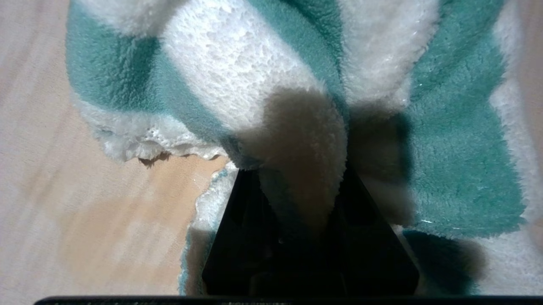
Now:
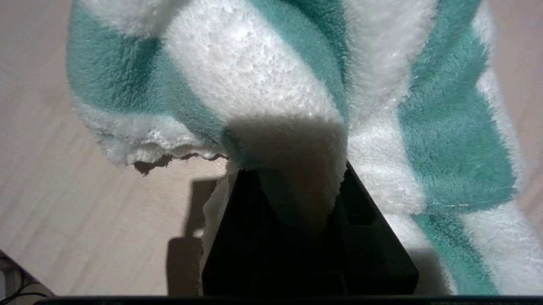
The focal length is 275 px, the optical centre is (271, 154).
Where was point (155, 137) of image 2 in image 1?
moved
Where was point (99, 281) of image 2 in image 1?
out of view
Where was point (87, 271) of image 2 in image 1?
out of view
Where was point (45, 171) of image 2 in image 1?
out of view
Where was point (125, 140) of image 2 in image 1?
moved
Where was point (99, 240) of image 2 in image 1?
out of view
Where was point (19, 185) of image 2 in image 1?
out of view
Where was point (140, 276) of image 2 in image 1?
out of view
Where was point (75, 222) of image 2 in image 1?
out of view
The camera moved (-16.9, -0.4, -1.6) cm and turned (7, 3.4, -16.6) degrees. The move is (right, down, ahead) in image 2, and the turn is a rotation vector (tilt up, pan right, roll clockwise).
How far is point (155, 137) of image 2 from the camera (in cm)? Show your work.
In image 1: it moved, so can't triangulate
Depth ≈ 10.6 cm
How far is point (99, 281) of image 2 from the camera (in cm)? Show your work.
In image 1: out of view, so can't triangulate
Depth ≈ 13.8 cm
